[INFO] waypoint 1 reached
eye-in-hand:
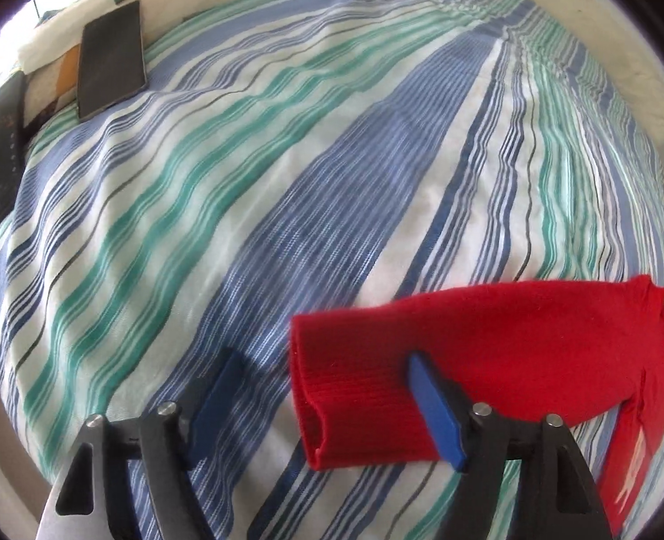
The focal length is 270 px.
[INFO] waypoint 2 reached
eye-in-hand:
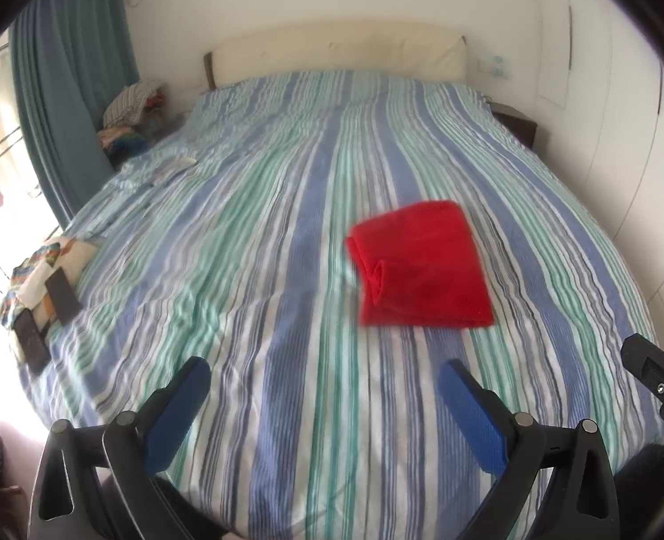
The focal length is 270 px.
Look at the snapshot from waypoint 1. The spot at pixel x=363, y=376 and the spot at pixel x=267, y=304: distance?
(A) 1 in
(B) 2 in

B

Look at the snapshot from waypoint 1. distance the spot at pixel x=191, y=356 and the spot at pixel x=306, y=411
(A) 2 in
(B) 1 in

A

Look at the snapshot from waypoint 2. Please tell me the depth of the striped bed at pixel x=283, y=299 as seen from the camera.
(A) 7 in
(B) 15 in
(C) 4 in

B

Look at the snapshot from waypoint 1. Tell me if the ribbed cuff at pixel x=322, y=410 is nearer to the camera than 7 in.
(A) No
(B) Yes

B

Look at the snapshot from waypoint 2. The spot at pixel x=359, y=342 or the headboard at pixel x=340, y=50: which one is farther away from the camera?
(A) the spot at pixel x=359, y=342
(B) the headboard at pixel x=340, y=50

B

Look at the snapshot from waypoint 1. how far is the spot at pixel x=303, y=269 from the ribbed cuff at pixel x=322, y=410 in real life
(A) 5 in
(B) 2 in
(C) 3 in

B

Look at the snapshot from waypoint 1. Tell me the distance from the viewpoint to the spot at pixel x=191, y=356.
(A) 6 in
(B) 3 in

B

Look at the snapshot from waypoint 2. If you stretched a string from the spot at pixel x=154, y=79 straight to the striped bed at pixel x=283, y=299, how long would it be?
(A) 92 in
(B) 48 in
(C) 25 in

A

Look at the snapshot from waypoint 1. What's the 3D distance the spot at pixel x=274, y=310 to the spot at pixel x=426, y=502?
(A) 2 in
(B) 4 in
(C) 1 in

B

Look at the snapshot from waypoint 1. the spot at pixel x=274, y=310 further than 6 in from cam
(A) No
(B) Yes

A

